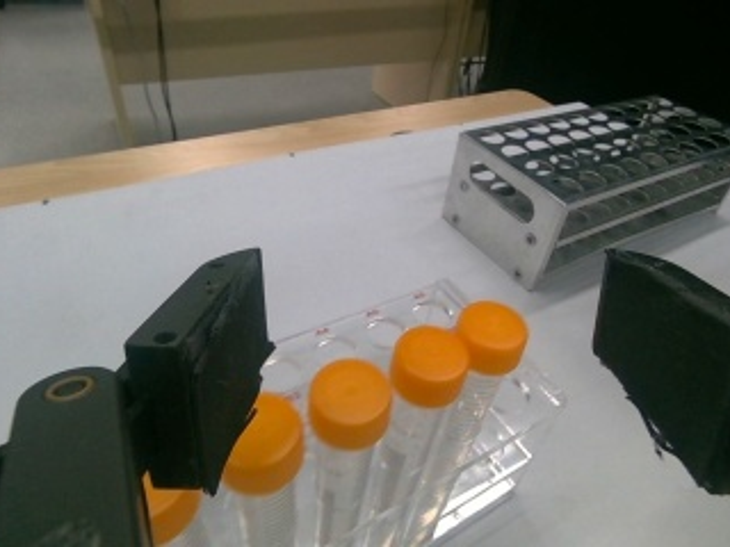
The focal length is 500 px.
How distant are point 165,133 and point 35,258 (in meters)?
1.446

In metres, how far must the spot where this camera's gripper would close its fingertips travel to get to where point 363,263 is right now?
0.238

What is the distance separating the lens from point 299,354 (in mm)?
195

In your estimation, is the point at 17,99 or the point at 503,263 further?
the point at 17,99

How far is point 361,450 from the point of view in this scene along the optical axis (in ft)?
0.402

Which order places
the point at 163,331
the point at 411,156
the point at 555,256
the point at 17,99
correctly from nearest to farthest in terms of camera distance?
the point at 163,331, the point at 555,256, the point at 411,156, the point at 17,99

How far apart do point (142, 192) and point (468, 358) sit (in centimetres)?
34.1

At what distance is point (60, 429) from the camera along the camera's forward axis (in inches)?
2.23

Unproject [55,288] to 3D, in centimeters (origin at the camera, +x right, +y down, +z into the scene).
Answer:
(-18.9, 0.9, 30.8)

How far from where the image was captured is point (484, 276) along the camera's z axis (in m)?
0.348

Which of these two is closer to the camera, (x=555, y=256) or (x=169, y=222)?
(x=555, y=256)

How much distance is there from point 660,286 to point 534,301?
25.8cm

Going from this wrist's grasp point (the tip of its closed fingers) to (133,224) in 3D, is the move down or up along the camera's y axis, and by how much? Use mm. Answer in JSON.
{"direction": "up", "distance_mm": 37}

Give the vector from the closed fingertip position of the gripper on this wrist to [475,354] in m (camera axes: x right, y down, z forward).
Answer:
(0.018, 0.021, 0.027)

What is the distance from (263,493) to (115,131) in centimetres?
213.8

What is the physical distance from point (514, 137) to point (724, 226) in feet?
0.743

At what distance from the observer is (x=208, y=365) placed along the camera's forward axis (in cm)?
7.2

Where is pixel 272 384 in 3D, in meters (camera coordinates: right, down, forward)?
(-0.034, 0.041, 0.184)

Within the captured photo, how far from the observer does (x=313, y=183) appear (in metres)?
0.423

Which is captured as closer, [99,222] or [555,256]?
[555,256]

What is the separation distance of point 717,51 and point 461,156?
901 millimetres

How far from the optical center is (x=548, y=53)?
1309 mm

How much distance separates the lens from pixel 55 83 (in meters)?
2.256

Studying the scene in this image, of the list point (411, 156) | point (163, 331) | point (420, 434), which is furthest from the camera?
point (411, 156)

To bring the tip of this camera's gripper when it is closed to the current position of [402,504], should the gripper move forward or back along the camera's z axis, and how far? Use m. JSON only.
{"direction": "forward", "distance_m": 0.047}

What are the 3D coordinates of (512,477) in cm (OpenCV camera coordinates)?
(7.1, 9.8, 23.4)

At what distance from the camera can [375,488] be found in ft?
0.515
